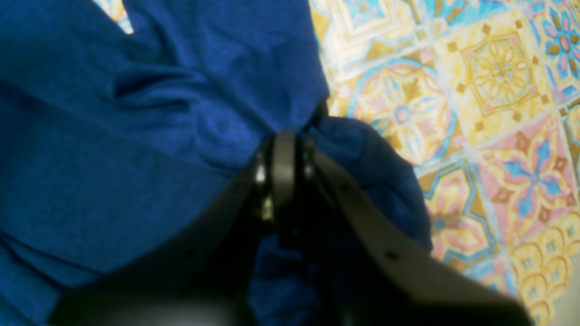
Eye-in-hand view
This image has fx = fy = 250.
Is it the case that point (511,54) is closer to the camera than point (12,161)? Reply YES or NO.
Answer:
NO
What depth would a depth sensor at the camera report for point (120,220)? Give it in cm.
Answer:
16.2 centimetres
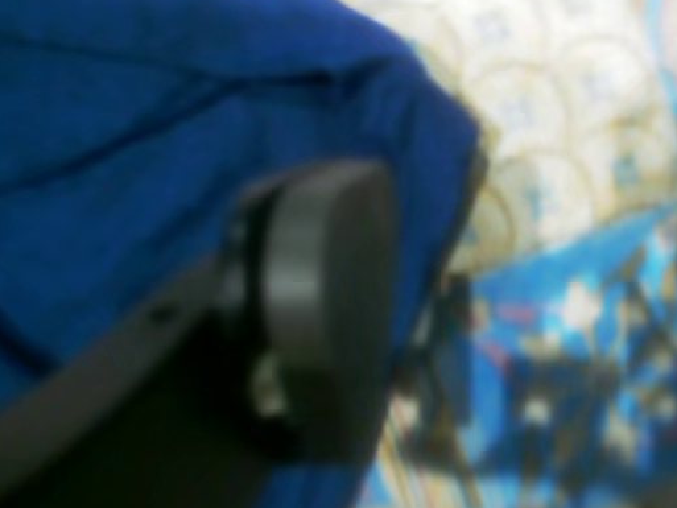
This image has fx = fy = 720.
What depth would a depth sensor at the camera report for point (627,438)? Give it in cm.
Answer:
22.0 centimetres
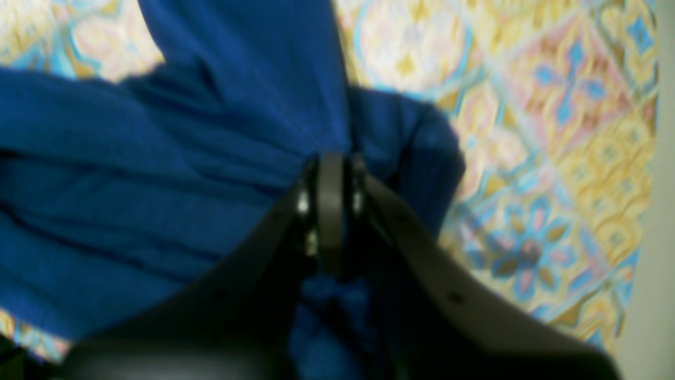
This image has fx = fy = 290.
What depth would a depth sensor at the camera report for point (15,135)? Give it in cm.
Answer:
16.4 centimetres
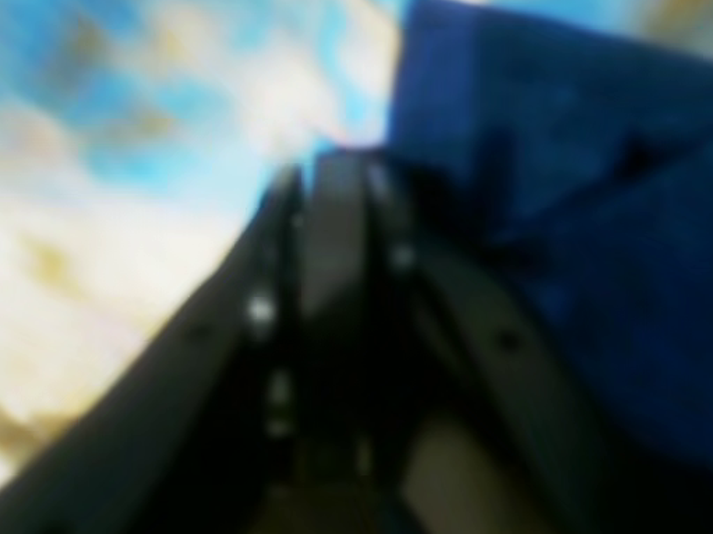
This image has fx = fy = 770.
What depth would a depth sensor at the camera report for point (352,260)? Give it in cm.
Answer:
9.4 centimetres
